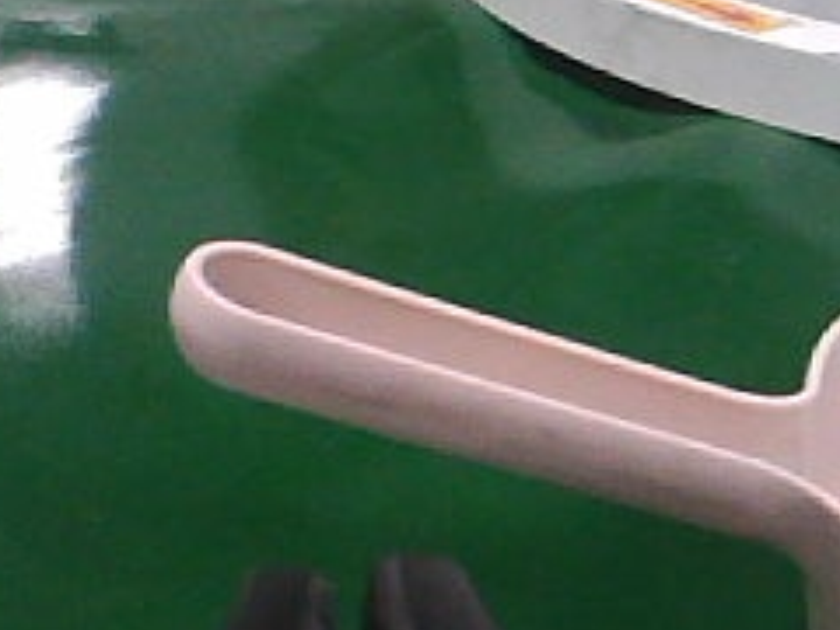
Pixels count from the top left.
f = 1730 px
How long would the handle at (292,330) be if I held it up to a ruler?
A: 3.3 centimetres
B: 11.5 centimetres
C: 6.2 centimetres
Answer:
B
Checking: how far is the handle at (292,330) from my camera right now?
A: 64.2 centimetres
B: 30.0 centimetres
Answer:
B
